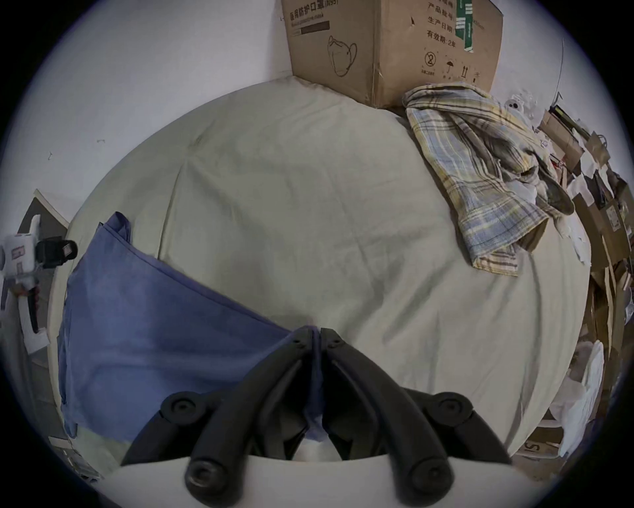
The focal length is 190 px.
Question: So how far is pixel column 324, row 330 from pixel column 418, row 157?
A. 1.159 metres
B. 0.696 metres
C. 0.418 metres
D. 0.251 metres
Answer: D.

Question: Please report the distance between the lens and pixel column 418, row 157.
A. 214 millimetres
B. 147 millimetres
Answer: A.

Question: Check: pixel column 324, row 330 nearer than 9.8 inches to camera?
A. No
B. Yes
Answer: B.

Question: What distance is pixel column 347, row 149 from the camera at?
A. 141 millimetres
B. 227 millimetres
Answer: B.

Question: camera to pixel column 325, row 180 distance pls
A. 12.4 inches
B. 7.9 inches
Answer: B.

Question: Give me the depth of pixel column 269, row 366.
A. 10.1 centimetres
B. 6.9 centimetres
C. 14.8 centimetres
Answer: B.

